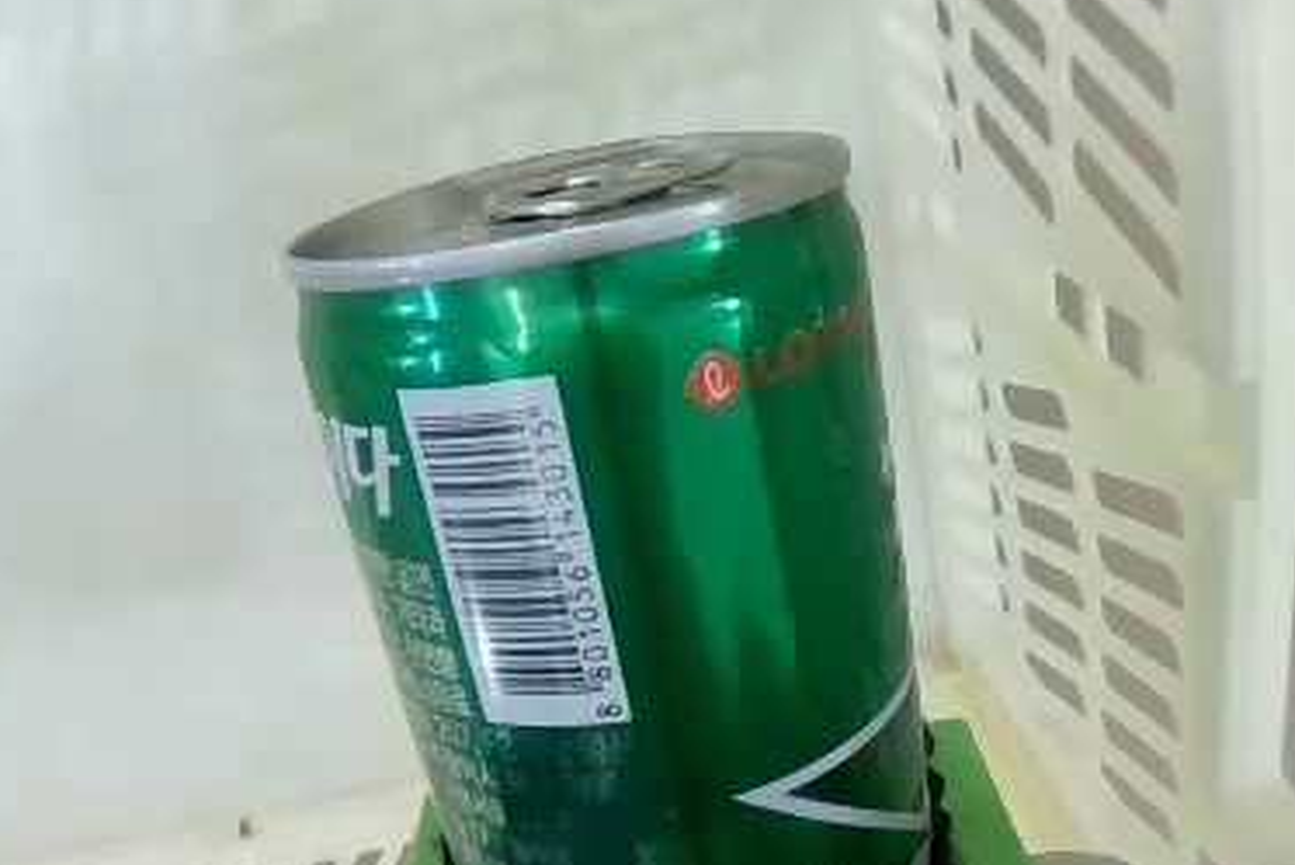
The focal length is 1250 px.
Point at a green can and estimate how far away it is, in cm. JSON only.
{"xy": [595, 359], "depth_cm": 9.3}
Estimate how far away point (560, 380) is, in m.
0.09
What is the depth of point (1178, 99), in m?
0.13
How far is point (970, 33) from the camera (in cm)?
19.2
